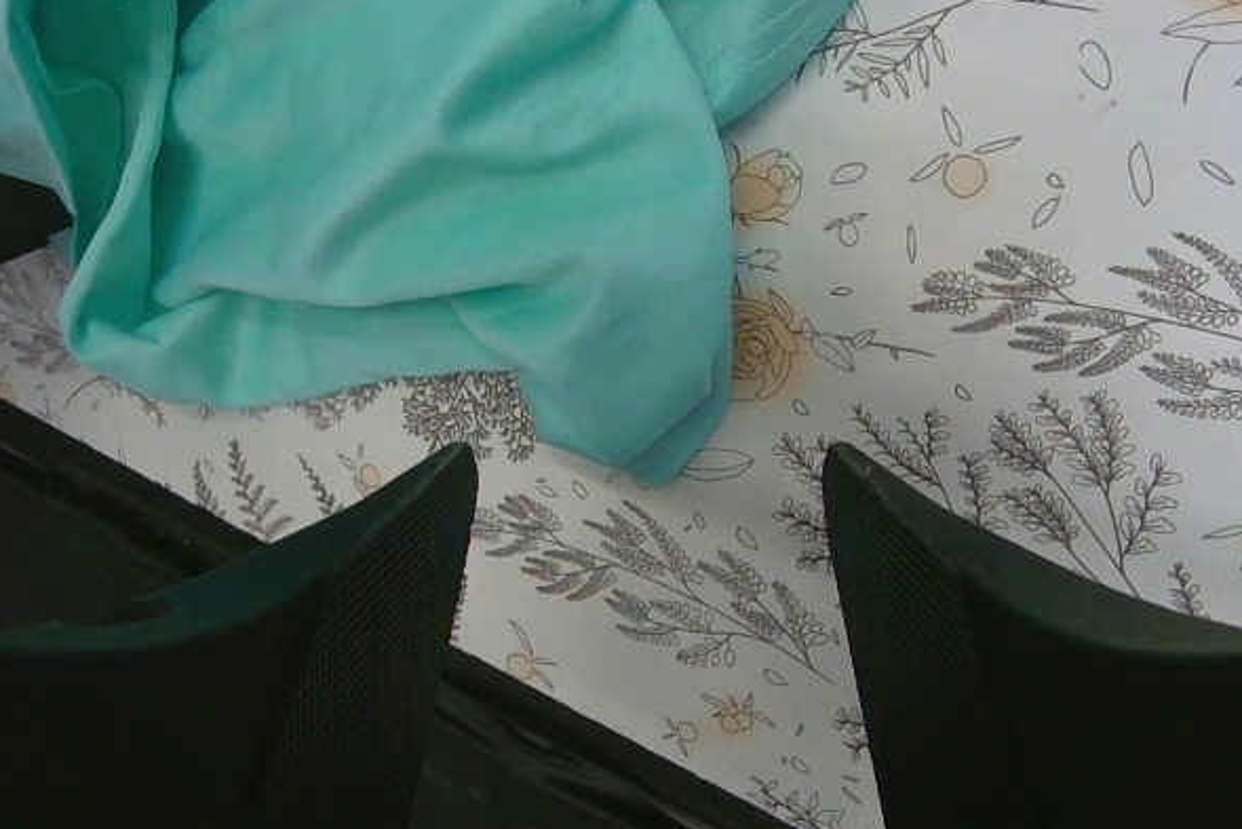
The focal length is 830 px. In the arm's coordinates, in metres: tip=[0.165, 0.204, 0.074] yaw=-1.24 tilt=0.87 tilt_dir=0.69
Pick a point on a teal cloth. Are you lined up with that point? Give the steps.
Teal cloth: at (370, 110)
Spot straight below the gripper: (745, 416)
Offset right in the picture ≈ -0.075 m
Offset up in the picture ≈ 0.071 m
Picture right, in the arm's axes = (cos(yaw), sin(yaw)) = (cos(-1.24), sin(-1.24)) = (0.325, -0.946)
Picture up, in the arm's axes = (-sin(yaw), cos(yaw)) = (0.946, 0.325)
Move = offset right × picture right + offset up × picture up = -0.075 × (0.325, -0.946) + 0.071 × (0.946, 0.325) = (0.043, 0.094) m
Goal = tip + move = (0.165, 0.204) + (0.043, 0.094) = (0.208, 0.298) m
Distance to move = √(0.043² + 0.094²) = 0.103 m
Lined up (within 0.02 m)? 0.103 ≥ 0.02, so no
